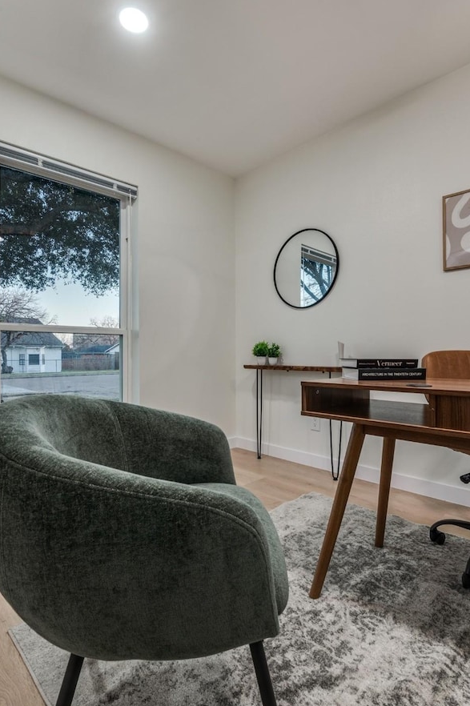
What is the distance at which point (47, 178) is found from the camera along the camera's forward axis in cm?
250

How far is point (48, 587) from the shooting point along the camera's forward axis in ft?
1.96

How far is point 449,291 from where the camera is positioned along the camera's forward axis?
7.22 feet

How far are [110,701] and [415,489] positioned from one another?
2.02 meters

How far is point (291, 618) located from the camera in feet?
3.95

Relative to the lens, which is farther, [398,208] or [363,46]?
[398,208]

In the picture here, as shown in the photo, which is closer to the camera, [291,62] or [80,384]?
[291,62]

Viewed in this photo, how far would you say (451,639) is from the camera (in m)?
1.10

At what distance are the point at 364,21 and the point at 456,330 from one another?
5.56 ft

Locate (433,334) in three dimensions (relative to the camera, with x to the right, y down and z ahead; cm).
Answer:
(122, -11, 226)

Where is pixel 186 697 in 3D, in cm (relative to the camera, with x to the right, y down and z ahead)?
(-12, 87, 92)

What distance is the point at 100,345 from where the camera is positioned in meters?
2.75

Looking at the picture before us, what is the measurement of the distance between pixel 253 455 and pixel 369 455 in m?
1.04

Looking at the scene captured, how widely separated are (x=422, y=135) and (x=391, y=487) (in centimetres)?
226

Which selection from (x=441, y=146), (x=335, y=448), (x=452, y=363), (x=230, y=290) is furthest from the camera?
(x=230, y=290)

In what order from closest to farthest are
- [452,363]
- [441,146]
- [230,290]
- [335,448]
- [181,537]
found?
[181,537] < [452,363] < [441,146] < [335,448] < [230,290]

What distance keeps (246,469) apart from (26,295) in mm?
1941

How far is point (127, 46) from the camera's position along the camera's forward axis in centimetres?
202

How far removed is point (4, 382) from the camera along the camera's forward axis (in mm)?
2315

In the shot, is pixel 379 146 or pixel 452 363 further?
pixel 379 146

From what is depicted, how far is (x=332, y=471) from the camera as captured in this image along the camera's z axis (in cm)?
262

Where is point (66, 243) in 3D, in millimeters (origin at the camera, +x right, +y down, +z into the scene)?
(-1155, -745, 2567)

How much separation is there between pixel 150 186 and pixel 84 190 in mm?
499
